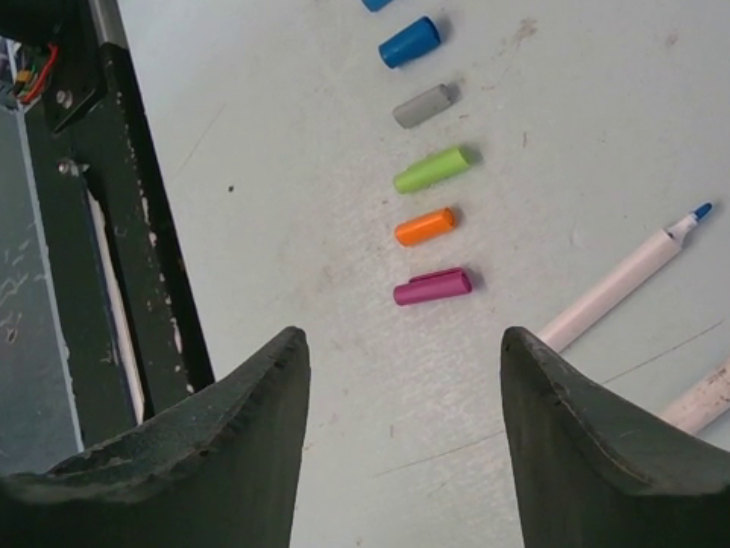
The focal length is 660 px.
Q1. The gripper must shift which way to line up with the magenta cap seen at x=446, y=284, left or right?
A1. For alignment with the magenta cap seen at x=446, y=284, the direction of travel is right.

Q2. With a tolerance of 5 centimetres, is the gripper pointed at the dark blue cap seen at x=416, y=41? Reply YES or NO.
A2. NO

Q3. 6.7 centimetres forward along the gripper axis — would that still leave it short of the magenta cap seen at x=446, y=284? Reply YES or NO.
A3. YES

